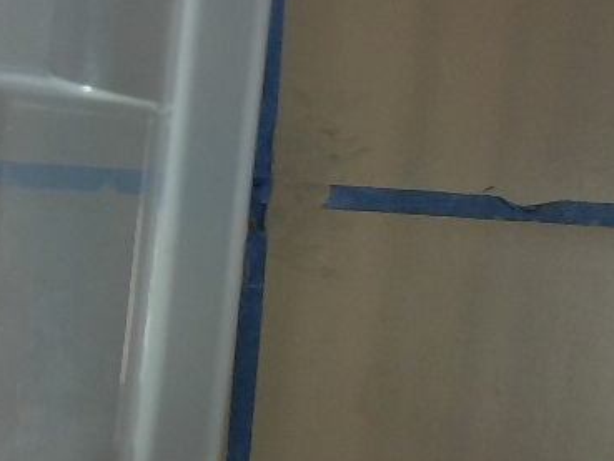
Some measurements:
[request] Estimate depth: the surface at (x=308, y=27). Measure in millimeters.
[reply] The surface at (x=308, y=27) sits about 310mm away.
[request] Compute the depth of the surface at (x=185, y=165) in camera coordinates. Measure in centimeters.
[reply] Maybe 31.2cm.
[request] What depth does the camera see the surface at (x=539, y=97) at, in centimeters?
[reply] About 32.0cm.
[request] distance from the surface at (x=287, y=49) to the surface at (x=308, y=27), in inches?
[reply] Estimated: 0.5in.
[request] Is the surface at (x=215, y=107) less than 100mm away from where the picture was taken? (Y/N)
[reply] N
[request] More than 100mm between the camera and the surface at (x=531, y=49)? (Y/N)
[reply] Y
